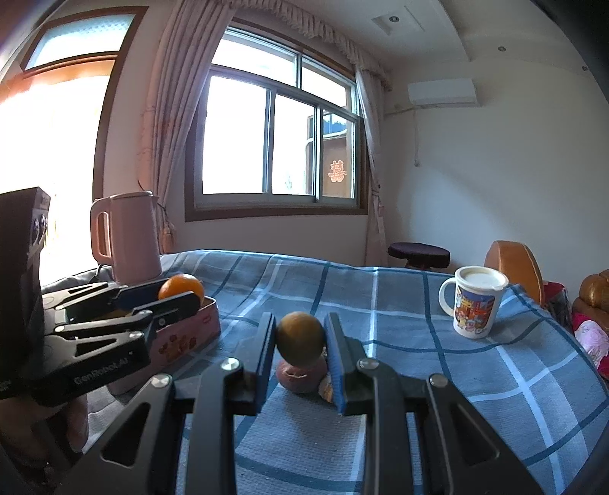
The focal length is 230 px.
camera to the tin seen at (190, 335) distance pls
Use m. Maybe 0.271 metres.
what is distance of the purple fruit seen at (301, 375) to the camera
Use m. Close to 0.195 metres.
Between the spot at pixel (214, 172) and the brown-green round fruit seen at (300, 338), which is further from where the shot was taken? the spot at pixel (214, 172)
Checking: how far is the brown-green round fruit seen at (300, 338) from the tin seen at (190, 335), in m? 0.225 metres or so.
Of the spot at pixel (464, 262) and the spot at pixel (227, 391), which one is farther from the camera? The spot at pixel (464, 262) is farther.
What depth would a depth sensor at the camera report for the spot at pixel (303, 316), in m? 0.115 metres or so.
